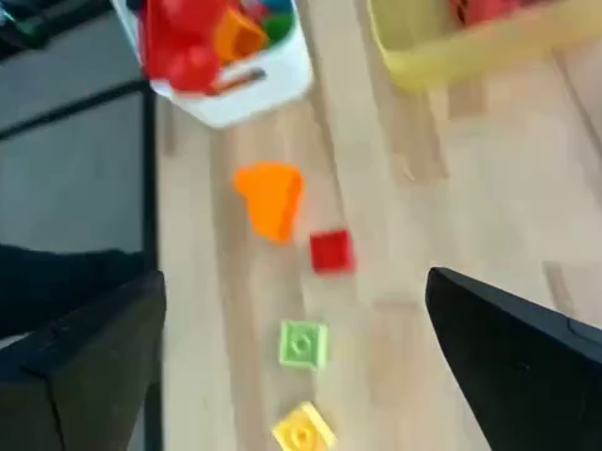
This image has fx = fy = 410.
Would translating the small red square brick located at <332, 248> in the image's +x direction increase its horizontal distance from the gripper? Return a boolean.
True

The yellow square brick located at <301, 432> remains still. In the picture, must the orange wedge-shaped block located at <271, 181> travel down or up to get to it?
down

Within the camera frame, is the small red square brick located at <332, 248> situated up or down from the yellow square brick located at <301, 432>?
up

